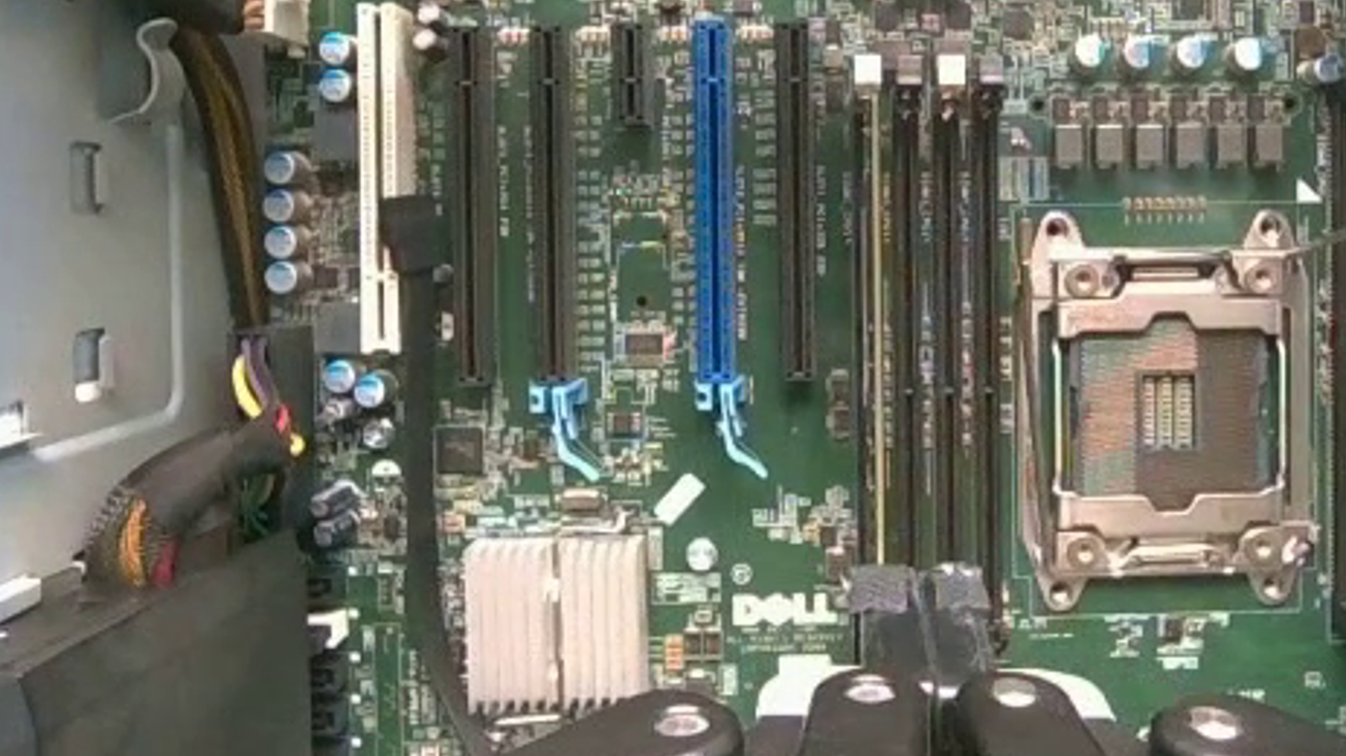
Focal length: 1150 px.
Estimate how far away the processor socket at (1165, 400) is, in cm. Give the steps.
Real size ≈ 8.3 cm
Opposite edges: (1163, 252), (1168, 575)
Size in pixels = √((1168 − 1163)² + (575 − 252)²) = 323 px
Depth = focal length × real size / size in pixels = 1150 × 8.3 / 323 = 29.6 cm
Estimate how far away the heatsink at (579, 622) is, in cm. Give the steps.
Real size ≈ 4.4 cm
Opposite edges: (465, 627), (645, 620)
Size in pixels = √((645 − 465)² + (627 − 620)²) = 180 px
Depth = focal length × real size / size in pixels = 1150 × 4.4 / 180 = 28.1 cm
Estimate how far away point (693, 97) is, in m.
0.294
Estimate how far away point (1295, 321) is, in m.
0.298
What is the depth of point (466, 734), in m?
0.286
